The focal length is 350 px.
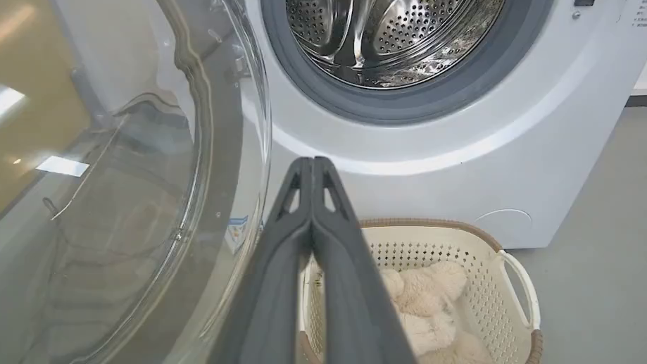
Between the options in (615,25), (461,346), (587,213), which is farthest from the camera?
(587,213)

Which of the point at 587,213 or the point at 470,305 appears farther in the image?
the point at 587,213

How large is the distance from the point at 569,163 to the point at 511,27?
0.24m

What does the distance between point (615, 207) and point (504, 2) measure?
0.60 metres

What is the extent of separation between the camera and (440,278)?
1.814 ft

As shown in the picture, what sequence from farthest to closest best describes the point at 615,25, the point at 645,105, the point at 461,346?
the point at 645,105, the point at 461,346, the point at 615,25

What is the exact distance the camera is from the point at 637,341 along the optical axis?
54.6 cm

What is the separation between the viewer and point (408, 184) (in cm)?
53.8

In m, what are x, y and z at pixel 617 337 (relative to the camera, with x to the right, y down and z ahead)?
(0.464, 0.247, 0.553)

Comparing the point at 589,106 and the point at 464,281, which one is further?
the point at 464,281

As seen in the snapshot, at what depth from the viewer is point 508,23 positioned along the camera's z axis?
16.09 inches

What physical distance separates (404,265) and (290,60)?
38.5cm

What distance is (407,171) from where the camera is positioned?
0.52 meters

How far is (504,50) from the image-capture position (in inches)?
16.30

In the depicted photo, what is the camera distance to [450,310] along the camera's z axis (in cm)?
50.8

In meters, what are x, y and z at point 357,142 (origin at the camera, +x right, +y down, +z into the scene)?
(0.050, -0.058, 0.506)

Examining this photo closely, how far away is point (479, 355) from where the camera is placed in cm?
50.4

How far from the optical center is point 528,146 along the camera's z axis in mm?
488

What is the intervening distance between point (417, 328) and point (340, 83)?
334mm

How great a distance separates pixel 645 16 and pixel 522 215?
33.4 cm

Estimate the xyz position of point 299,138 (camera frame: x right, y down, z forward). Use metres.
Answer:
(-0.035, -0.063, 0.501)

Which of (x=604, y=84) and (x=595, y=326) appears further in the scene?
(x=595, y=326)

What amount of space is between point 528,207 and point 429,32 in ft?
1.35
